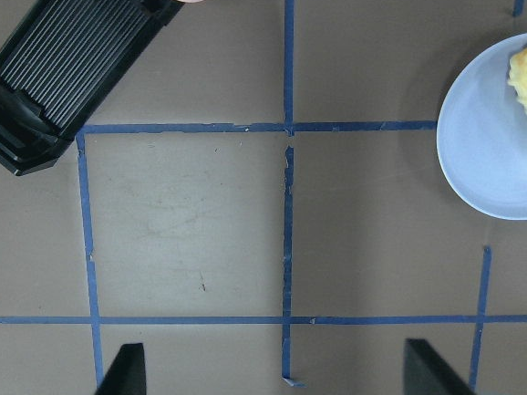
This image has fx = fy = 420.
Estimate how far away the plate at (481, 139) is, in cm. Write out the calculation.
Real span ~ 17.0 cm
Opposite edges: (481, 53), (481, 211)
Apparent span = 211 - 53 = 158 px
Distance from the camera = focal length * real span / apparent span = 420 * 17.0 / 158 = 45.2 cm
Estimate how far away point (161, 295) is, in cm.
52.7
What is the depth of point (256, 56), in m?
0.465
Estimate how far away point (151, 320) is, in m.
0.535
